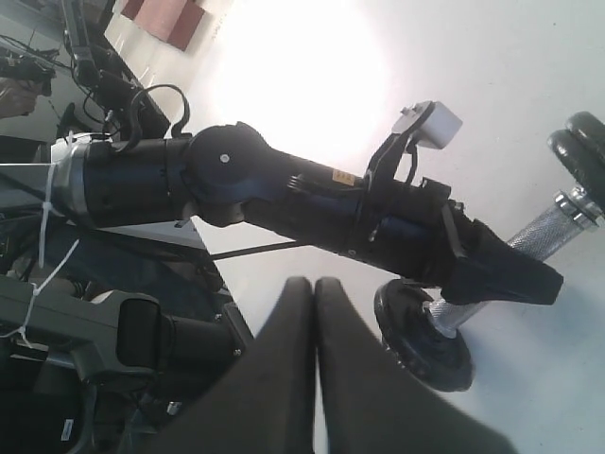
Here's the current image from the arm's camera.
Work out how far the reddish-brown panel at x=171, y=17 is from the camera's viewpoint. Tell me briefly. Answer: 133.9 cm.
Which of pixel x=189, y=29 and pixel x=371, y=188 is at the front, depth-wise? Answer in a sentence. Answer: The closer one is pixel x=371, y=188.
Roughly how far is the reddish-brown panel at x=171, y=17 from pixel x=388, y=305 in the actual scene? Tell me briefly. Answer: roughly 124.2 cm
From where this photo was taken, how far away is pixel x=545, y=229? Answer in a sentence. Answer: The camera is 28.1 cm from pixel x=545, y=229.
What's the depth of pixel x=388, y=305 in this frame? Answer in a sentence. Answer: The camera is 34.7 cm from pixel x=388, y=305.
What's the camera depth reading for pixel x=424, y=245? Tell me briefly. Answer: About 30.2 cm.
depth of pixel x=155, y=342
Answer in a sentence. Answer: I'd estimate 53.7 cm.
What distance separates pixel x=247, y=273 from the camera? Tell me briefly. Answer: Close to 64.0 cm.
